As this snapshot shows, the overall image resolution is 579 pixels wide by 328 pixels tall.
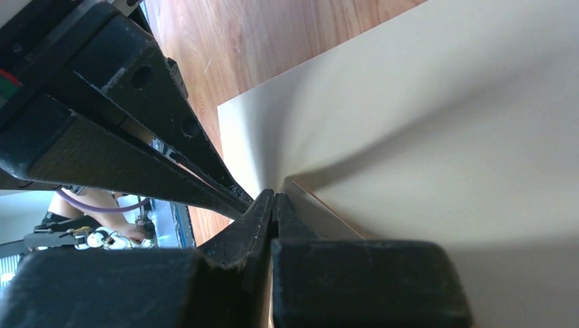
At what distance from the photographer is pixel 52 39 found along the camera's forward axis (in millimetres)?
78

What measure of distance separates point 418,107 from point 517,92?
2.4 cm

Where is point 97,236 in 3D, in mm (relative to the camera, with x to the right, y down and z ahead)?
(-569, 224, 873)

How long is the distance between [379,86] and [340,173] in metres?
0.037

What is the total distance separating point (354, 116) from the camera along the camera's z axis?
10.3 centimetres

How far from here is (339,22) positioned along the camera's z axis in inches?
4.05

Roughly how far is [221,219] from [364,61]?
0.210 metres

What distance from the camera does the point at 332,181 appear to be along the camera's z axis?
0.119m

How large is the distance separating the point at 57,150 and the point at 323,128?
0.087 metres

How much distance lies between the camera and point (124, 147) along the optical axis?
0.314ft

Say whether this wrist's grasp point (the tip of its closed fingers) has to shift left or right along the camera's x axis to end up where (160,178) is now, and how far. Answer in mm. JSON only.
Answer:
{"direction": "left", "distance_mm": 43}

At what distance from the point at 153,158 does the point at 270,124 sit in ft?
0.217

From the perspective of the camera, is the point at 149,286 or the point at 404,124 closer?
the point at 149,286

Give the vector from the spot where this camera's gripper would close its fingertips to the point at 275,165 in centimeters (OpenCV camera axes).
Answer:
(0.0, -1.7, 0.9)

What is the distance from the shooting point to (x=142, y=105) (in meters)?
0.093

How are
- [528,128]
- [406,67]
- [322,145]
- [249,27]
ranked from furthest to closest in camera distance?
1. [249,27]
2. [322,145]
3. [406,67]
4. [528,128]

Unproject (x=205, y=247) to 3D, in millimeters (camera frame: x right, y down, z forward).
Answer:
(-22, 23, 78)

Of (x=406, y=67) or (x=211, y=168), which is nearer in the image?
(x=406, y=67)

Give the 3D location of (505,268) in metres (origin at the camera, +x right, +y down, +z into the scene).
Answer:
(0.051, 0.025, 0.067)

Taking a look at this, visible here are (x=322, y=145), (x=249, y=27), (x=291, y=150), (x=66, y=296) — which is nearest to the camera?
(x=66, y=296)

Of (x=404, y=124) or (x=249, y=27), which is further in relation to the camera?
(x=249, y=27)

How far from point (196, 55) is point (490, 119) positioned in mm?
253

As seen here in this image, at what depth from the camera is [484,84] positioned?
66 millimetres

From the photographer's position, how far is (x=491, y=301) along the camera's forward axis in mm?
71

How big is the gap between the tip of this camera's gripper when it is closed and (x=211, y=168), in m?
0.036

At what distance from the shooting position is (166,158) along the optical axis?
0.386 ft

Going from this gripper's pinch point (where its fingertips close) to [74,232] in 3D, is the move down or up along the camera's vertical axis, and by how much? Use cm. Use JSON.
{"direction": "down", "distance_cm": 19.8}
